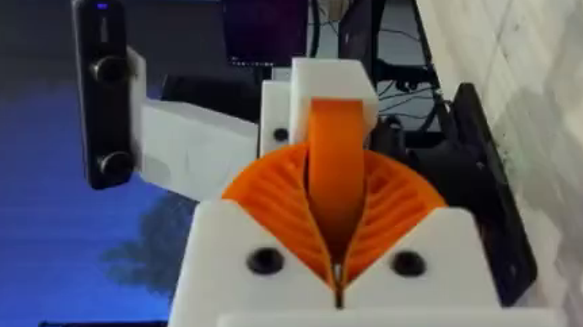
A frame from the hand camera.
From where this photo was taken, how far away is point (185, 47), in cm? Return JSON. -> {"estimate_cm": 307.7}
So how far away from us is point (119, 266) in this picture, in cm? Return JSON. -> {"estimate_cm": 230.6}
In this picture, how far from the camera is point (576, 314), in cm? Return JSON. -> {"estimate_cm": 30.2}
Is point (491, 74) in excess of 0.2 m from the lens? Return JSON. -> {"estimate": true}
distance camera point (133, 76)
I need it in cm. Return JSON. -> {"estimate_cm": 32.1}
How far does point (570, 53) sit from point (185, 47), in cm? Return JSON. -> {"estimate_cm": 296.9}
